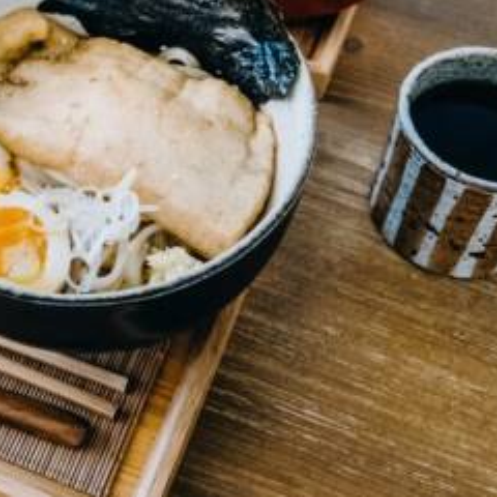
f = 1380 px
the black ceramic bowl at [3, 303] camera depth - 49.1 cm
